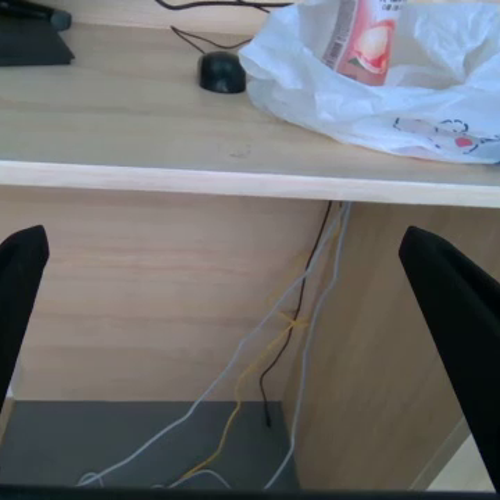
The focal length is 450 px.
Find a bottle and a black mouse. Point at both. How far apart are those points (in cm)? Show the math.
Bottle: pixel (359, 47), depth ≈ 42.5 cm
Black mouse: pixel (220, 70), depth ≈ 48.1 cm
Difference across the image ≈ 12.8 cm
Depth difference = 48.1 - 42.5 = 5.6 cm
Total distance = √(difference across the image² + depth difference²) = √(12.8² + 5.6²) = 14.0 cm
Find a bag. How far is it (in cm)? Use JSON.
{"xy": [495, 111], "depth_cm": 36.1}
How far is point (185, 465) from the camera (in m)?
1.128
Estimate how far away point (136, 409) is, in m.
1.222
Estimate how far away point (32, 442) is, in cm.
115.6
